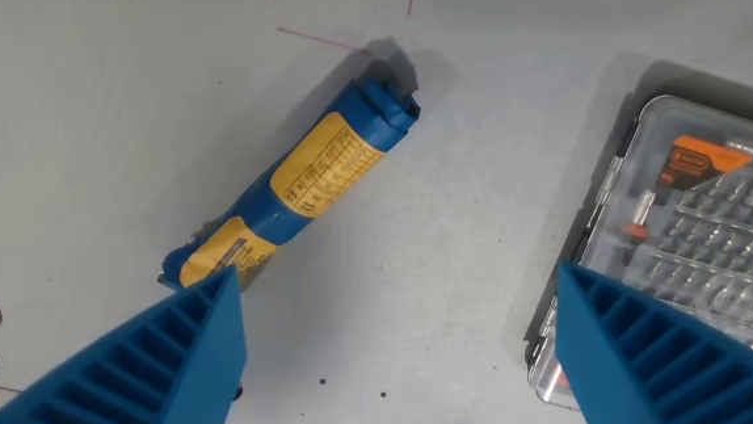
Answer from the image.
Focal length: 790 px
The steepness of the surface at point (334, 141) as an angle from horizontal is 37°.
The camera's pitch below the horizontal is 68°.
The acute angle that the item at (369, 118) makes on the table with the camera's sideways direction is 43°.
